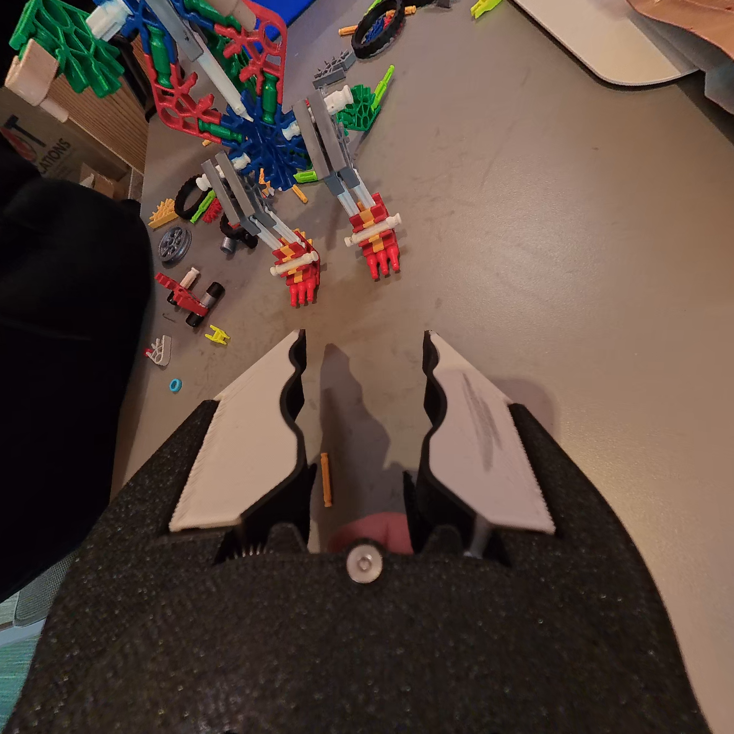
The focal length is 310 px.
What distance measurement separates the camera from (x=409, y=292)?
0.551ft

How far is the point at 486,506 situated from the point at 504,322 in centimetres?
10.0

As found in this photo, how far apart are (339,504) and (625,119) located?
0.743 feet

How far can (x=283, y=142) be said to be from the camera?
0.140 meters

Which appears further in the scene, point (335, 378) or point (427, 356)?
point (335, 378)

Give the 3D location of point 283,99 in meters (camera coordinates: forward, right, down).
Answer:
(0.275, -0.074, -0.239)

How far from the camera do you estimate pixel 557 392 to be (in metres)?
0.125

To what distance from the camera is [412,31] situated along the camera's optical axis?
0.739ft

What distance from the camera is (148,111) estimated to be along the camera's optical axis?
15.57 inches

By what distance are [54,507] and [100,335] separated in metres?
0.121

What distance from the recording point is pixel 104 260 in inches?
9.69

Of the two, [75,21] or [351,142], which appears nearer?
[75,21]

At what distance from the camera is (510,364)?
136 millimetres

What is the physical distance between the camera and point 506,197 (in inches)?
6.24

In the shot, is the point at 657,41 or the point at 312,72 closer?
the point at 657,41

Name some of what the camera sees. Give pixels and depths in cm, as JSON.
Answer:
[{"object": "orange rod", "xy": [325, 478], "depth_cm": 15.4}]

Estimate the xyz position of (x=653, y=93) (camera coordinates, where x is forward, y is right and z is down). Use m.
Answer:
(0.141, 0.131, -0.125)

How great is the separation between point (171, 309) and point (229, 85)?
191 millimetres
